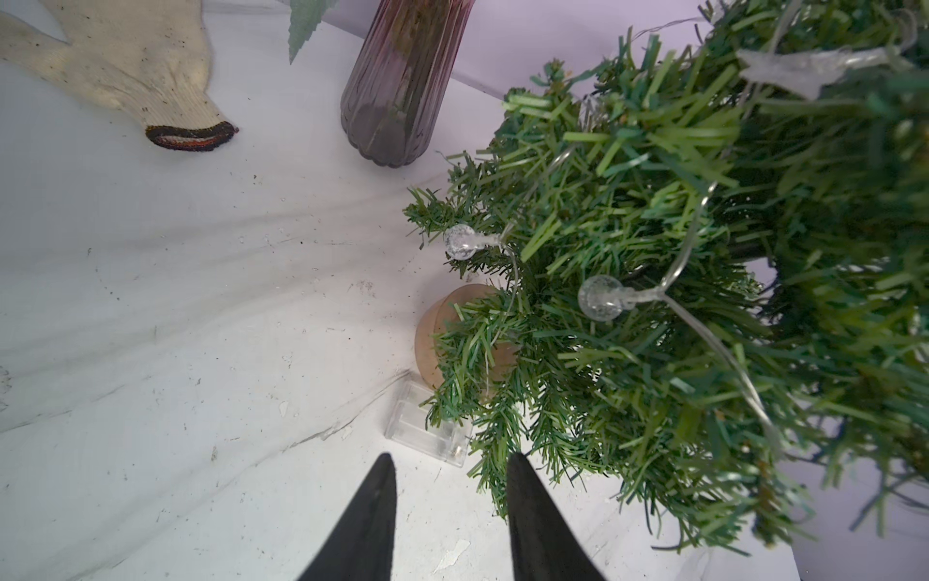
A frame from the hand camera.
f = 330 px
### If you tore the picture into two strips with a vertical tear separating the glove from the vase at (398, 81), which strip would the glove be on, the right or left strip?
left

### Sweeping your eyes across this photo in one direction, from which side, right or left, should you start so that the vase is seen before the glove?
right

